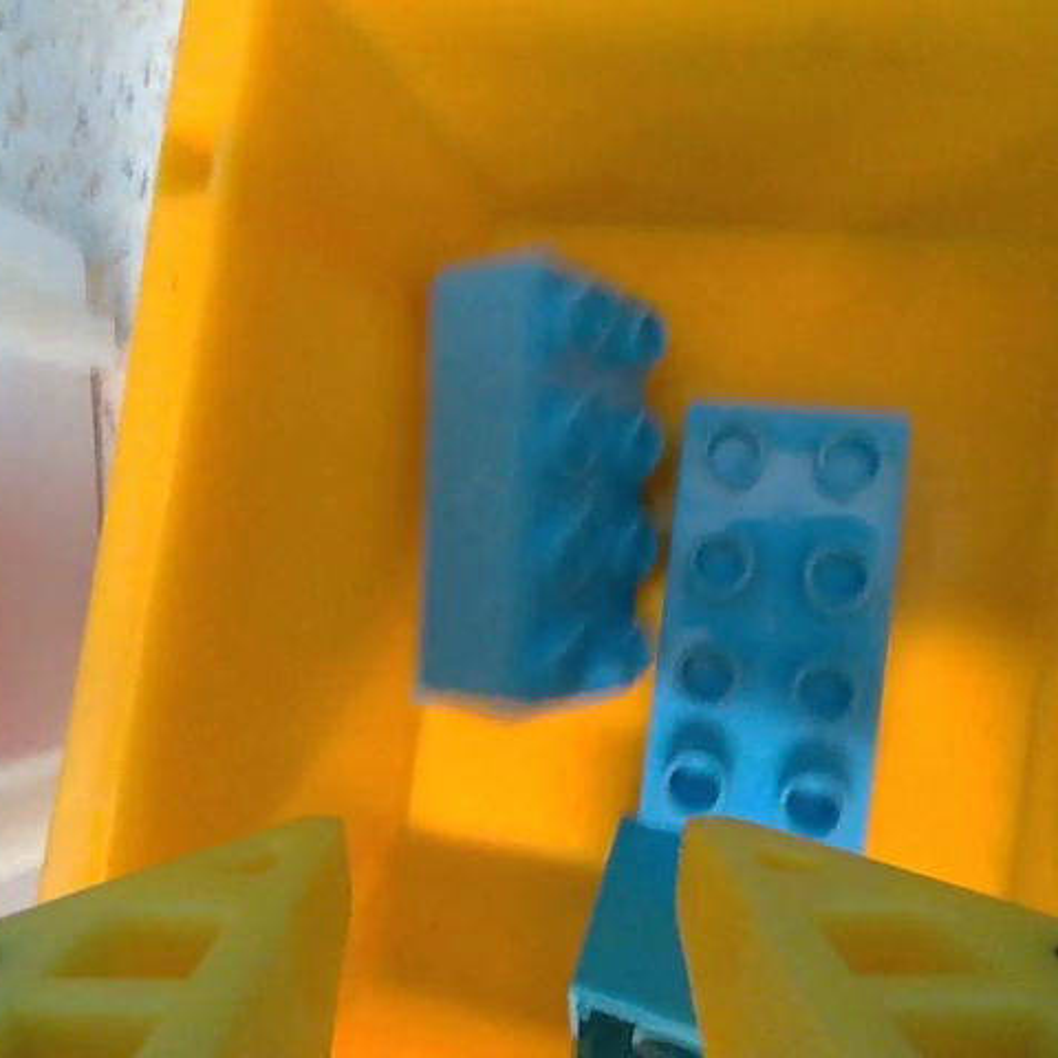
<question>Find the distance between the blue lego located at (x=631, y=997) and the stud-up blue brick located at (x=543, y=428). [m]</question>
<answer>I get 0.078 metres.</answer>
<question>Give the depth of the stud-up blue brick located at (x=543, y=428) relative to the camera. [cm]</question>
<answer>Approximately 11.6 centimetres.</answer>
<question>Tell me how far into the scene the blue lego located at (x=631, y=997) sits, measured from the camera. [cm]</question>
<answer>Roughly 11.6 centimetres.</answer>
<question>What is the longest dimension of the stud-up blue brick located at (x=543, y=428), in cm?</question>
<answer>I'd guess 5.9 centimetres.</answer>
